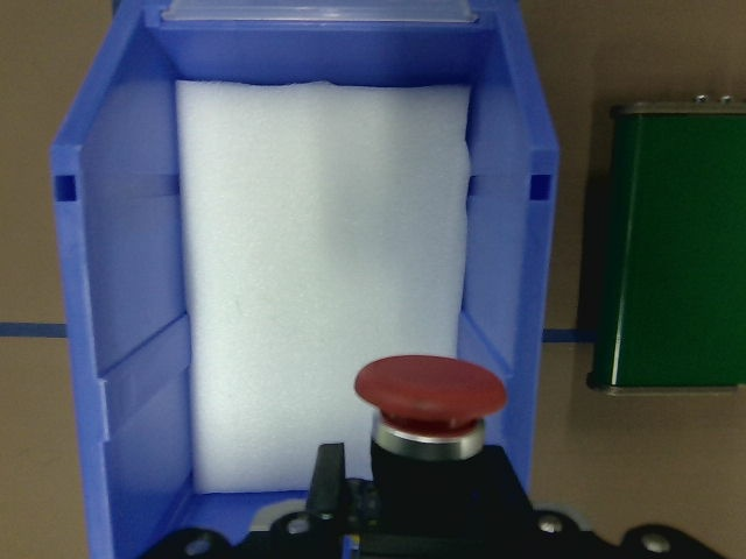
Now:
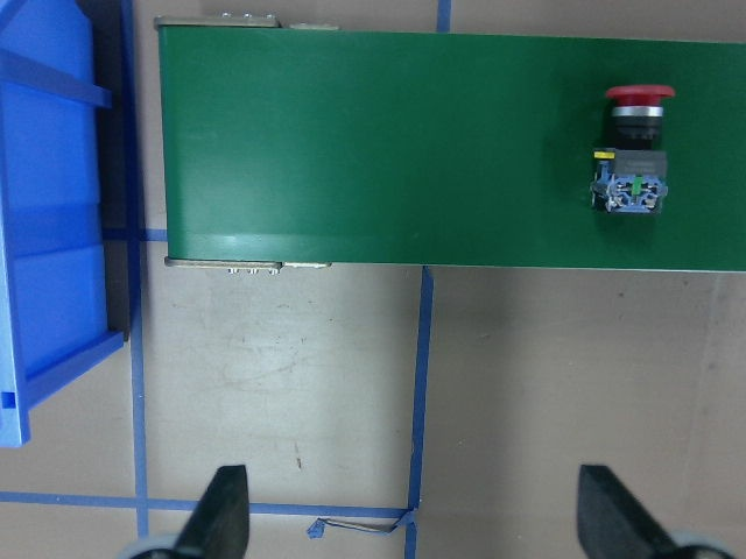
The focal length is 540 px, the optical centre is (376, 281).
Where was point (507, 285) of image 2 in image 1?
out of view
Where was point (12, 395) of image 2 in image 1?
out of view
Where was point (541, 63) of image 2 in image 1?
out of view
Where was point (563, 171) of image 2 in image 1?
out of view
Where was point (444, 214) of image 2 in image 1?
out of view
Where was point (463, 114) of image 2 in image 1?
out of view
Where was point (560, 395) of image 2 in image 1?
out of view
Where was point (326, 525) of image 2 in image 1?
out of view
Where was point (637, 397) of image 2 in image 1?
out of view
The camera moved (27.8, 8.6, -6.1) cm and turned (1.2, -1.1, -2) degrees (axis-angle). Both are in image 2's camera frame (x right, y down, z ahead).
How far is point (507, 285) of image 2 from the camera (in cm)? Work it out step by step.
In image 1: out of view, so can't triangulate
Depth ≈ 44.4 cm
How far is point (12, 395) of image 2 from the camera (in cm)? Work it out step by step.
In image 1: out of view, so can't triangulate
Depth ≈ 31.1 cm
